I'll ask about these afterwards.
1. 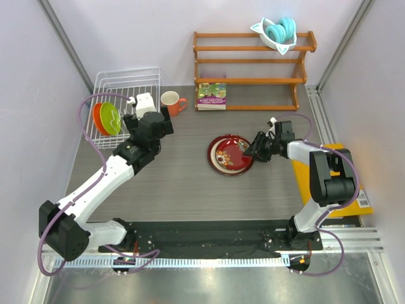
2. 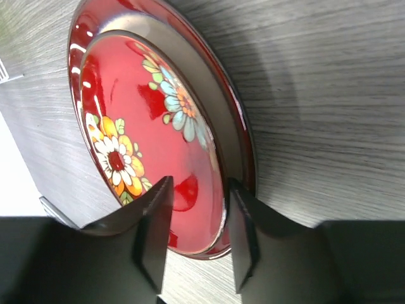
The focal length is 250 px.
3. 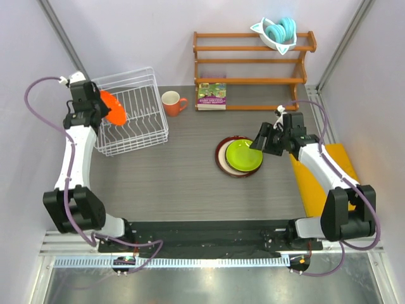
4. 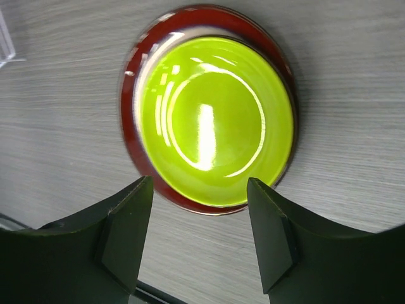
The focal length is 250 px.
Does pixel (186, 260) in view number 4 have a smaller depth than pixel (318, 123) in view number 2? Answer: No.
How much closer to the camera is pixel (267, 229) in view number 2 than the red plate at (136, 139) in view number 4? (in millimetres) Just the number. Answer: 218
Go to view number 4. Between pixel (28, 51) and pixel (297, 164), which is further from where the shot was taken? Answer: pixel (28, 51)
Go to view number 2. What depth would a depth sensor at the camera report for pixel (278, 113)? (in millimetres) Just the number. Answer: 124
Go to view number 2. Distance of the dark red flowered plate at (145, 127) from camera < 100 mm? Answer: No.
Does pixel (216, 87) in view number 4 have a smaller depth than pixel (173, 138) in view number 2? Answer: No.
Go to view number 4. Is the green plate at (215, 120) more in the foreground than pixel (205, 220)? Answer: Yes.
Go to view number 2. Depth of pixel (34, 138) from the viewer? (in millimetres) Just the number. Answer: 504
